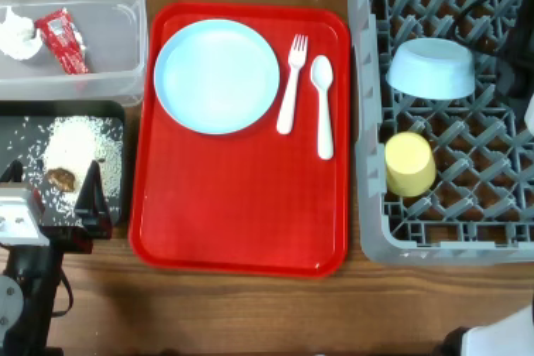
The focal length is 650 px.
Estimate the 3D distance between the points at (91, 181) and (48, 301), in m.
0.135
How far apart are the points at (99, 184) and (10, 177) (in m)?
0.104
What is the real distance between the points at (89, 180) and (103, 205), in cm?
3.8
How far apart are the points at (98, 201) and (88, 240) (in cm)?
4.7
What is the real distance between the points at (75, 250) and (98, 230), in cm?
3.6
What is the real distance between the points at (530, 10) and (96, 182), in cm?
50.6
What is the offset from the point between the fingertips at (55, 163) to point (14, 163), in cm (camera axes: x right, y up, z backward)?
-4.8, 0.0, -0.1
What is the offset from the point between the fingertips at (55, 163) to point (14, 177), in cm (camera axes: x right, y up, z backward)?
-5.0, -1.7, -0.5
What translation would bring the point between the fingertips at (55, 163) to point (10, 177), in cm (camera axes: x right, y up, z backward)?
-5.0, -1.6, 0.8
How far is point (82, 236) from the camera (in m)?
0.720
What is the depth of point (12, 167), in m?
0.748
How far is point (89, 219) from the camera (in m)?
0.700
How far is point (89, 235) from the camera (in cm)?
72.9
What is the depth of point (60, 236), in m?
0.678
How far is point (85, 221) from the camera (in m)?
0.703
